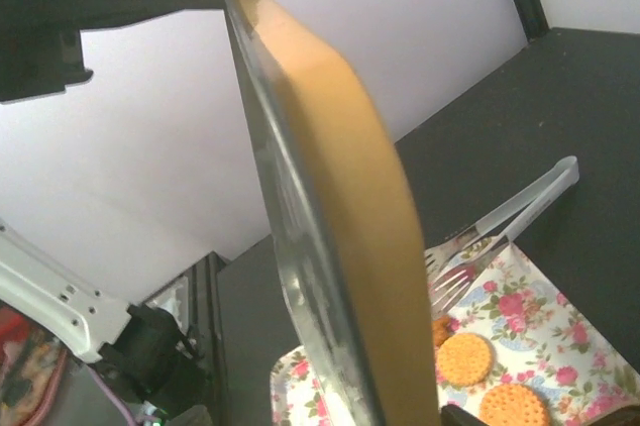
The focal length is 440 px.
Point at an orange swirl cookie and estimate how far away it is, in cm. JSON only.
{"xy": [465, 350], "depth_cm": 38.2}
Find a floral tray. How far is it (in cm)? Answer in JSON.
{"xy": [555, 355], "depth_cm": 34.4}
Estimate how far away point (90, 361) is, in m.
0.44
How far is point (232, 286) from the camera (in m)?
0.69
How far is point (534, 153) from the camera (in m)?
0.54
